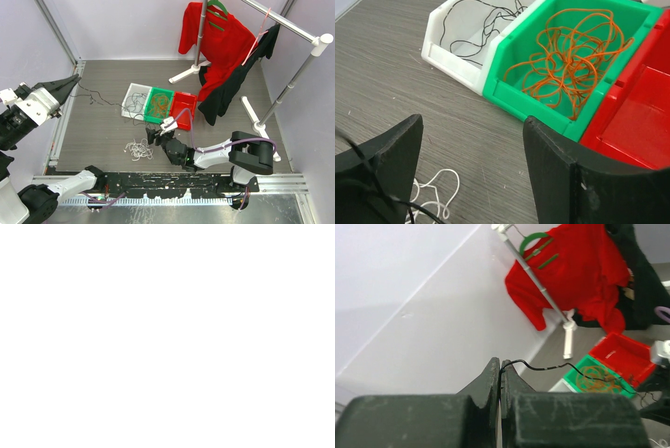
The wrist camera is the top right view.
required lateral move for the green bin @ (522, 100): right
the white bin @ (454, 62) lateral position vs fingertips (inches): left by 1.0
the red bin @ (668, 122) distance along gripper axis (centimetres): 6.1
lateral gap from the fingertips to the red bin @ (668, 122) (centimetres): right by 21.5
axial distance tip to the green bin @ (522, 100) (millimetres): 81
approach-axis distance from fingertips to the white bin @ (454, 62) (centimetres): 15.4
